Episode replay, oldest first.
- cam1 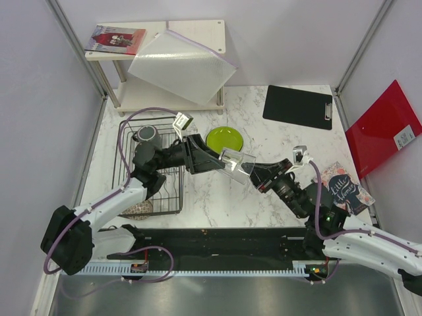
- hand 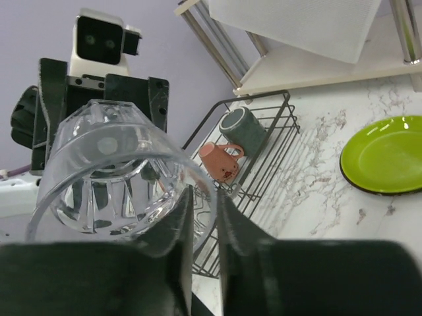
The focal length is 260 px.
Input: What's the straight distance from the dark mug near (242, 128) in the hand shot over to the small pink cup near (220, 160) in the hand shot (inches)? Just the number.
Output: 3.4
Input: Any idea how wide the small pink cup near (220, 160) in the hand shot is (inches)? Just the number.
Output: 3.5
